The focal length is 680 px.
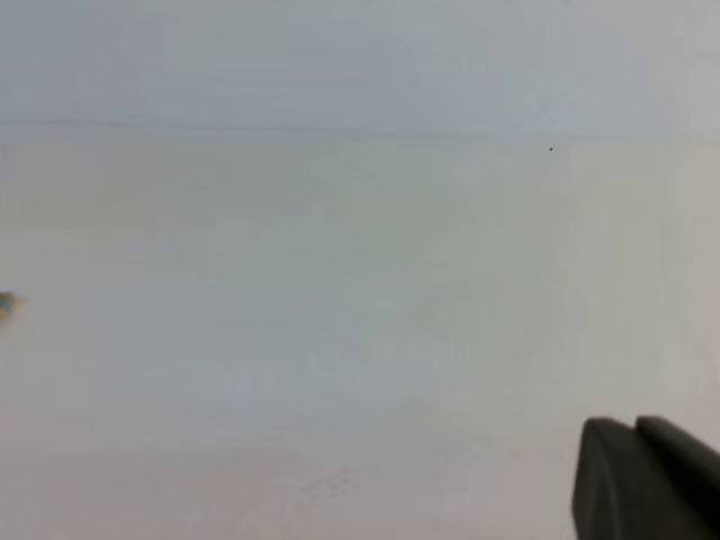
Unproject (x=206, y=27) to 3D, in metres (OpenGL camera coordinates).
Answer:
(-0.104, 0.193, -0.508)

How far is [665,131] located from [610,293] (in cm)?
21.4

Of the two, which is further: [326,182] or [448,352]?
[326,182]

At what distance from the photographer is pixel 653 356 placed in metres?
0.36

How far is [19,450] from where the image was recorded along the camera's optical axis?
29.7 centimetres

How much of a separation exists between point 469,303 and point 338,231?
0.10 meters

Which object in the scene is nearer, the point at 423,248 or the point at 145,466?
the point at 145,466

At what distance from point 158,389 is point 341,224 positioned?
0.17m

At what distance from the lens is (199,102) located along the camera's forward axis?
0.54m

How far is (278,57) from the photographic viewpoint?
1.706 ft

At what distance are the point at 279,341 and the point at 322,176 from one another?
170 millimetres

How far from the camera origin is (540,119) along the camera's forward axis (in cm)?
54.5

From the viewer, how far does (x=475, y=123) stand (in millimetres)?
543

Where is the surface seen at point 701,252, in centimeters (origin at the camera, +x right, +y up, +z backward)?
(22.2, 2.4, -43.3)

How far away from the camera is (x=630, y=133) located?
1.798ft

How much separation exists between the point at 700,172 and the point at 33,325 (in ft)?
1.51

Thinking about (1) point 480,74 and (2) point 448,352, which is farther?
(1) point 480,74

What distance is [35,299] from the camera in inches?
14.86

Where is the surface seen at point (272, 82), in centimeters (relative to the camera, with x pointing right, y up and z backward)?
(-5.8, 16.0, -52.9)

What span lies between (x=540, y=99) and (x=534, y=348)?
25.5 cm

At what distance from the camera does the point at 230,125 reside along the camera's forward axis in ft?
1.77
